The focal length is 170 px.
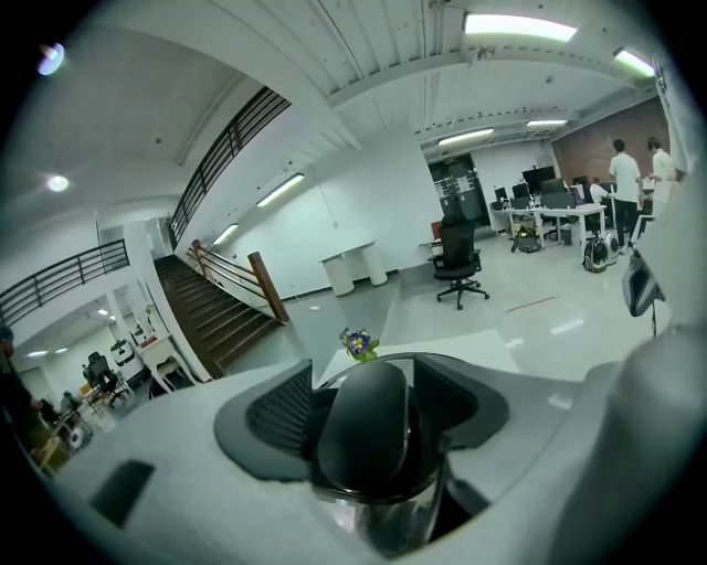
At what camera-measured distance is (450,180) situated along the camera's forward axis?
428.8 centimetres

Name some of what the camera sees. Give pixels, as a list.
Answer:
- rounded black lid handle (361, 425)

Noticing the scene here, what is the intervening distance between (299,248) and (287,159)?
6.043ft

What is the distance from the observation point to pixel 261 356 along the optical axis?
176.7 centimetres

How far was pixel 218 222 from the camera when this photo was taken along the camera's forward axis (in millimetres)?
3225

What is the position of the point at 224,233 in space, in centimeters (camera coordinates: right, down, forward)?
(-326.6, -113.5, 334.6)

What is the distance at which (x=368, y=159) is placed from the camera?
259.2 centimetres

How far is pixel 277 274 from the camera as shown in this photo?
401.0cm

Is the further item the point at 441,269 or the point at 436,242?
the point at 436,242

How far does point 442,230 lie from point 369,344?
2.25 metres

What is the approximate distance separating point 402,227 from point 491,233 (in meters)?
3.61

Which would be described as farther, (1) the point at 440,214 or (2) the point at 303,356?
(1) the point at 440,214

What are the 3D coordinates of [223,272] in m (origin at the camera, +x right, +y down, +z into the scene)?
(-3.055, -0.176, 3.165)

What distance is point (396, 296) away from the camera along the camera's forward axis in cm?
238.9

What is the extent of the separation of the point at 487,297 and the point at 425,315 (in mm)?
821

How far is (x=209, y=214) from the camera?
2628mm

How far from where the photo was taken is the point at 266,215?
355.7 cm
